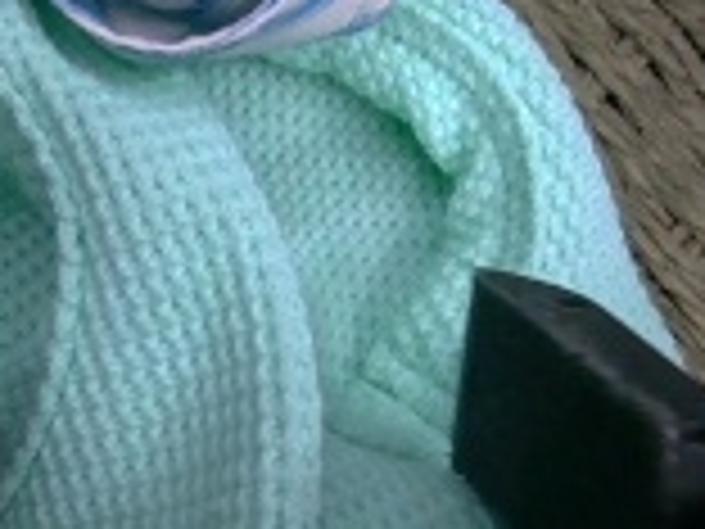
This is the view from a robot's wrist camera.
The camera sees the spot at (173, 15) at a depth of 0.10 m.
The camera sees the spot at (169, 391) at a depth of 0.10 m.
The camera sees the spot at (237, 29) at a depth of 0.10 m.
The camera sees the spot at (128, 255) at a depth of 0.09 m.
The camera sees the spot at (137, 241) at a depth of 0.09 m.
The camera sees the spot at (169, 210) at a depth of 0.09 m.
